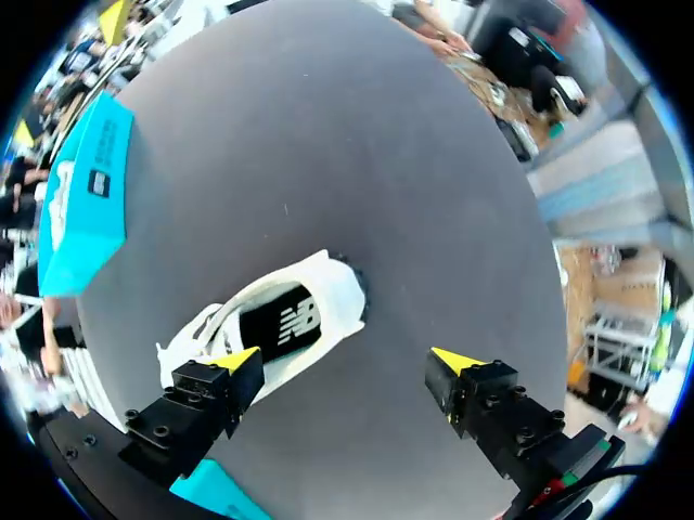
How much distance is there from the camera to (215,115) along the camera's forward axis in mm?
268

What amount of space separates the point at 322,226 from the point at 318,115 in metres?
0.162

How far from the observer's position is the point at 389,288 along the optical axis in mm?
250

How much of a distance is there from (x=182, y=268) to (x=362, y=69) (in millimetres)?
403

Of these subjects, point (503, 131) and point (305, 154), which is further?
point (503, 131)

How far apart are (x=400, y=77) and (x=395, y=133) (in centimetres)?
12.9

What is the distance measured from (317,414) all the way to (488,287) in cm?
26.8

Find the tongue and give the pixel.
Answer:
(211, 323)

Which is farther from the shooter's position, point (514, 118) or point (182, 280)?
point (514, 118)

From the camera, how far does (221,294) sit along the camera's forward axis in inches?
9.92

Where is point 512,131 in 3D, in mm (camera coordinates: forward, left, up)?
(699, -755, 604)

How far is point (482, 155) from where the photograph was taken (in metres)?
0.258

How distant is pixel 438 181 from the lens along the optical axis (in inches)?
10.09

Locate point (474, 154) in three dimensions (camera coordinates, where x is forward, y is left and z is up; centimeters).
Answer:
(25.8, -18.1, 15.5)

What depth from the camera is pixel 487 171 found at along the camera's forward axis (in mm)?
256

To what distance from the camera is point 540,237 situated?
251mm

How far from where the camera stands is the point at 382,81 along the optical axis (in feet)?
0.874
